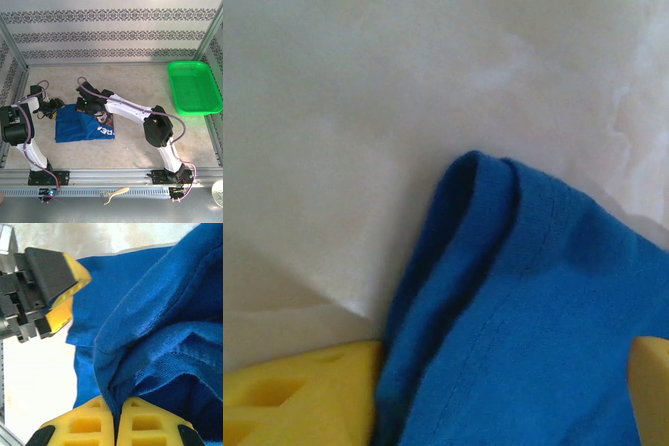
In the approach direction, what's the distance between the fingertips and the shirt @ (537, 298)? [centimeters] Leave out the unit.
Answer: 1.8
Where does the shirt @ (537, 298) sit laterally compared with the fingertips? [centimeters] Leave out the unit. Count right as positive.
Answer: 0.9
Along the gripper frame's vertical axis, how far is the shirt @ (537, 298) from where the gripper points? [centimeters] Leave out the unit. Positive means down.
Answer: -0.3
